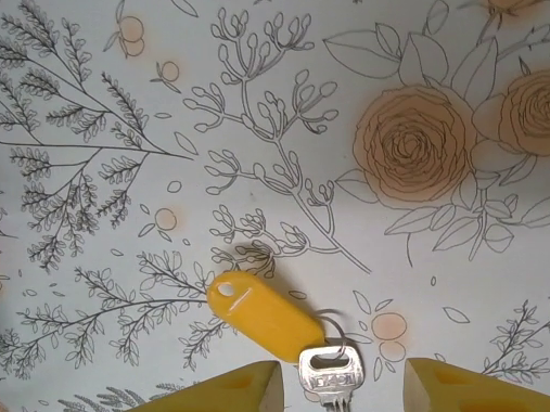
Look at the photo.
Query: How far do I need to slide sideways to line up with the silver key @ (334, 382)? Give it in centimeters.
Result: left 0.2 cm
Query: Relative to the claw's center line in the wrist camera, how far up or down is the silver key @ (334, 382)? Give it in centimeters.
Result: down 5.5 cm
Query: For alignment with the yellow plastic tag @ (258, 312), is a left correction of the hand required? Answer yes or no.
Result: yes
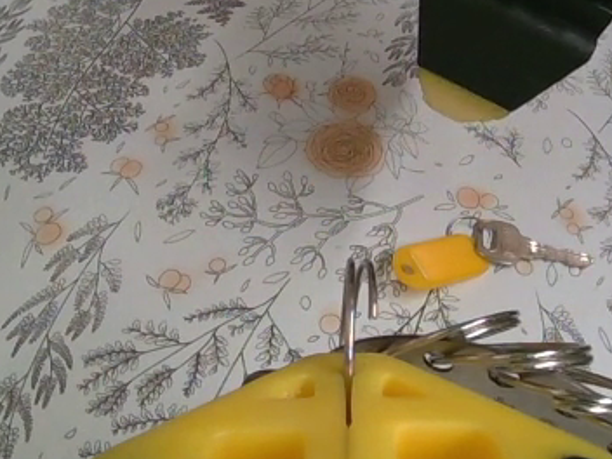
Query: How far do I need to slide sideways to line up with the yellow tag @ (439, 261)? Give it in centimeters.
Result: right 4.1 cm
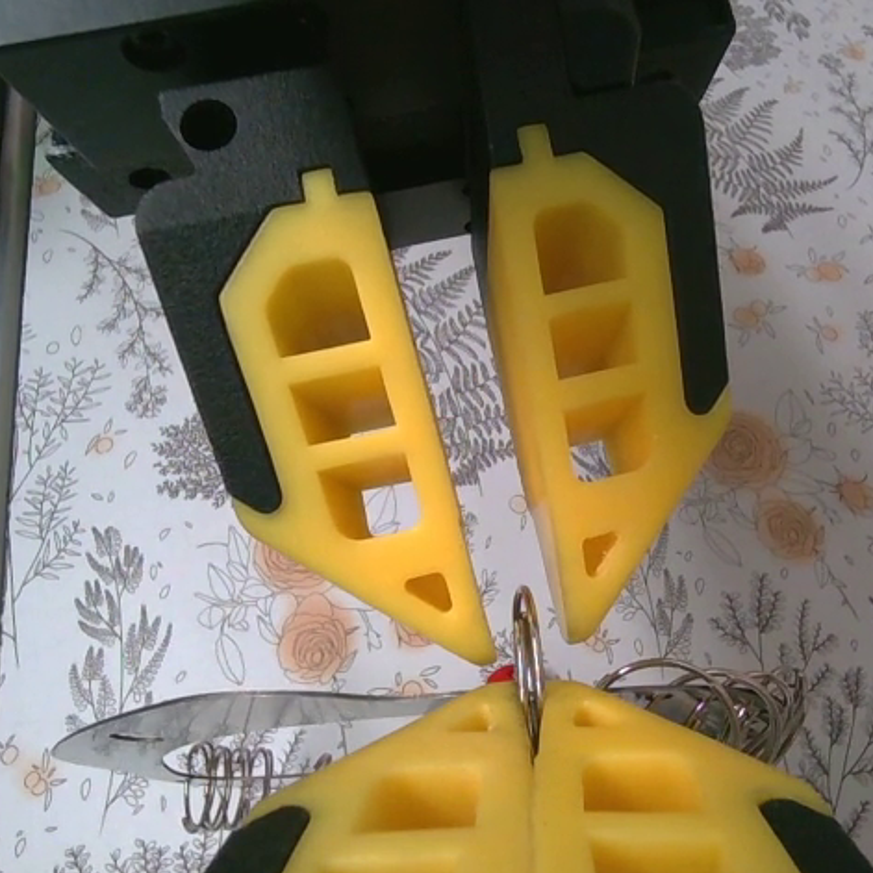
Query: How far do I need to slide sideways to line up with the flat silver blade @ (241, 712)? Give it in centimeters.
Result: left 10.1 cm
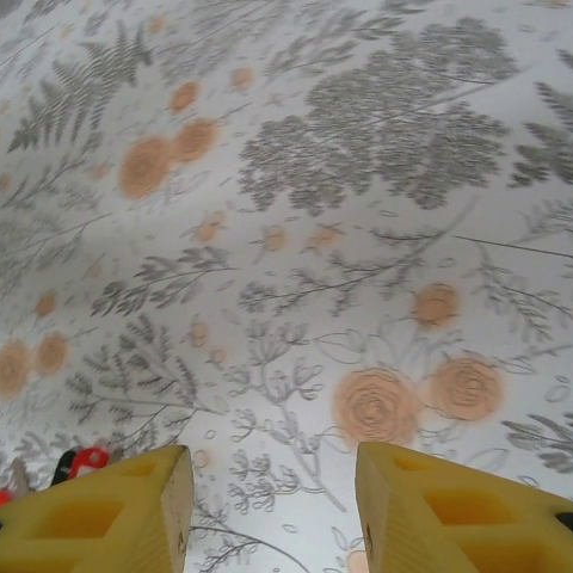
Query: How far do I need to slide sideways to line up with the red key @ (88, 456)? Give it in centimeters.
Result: left 10.3 cm
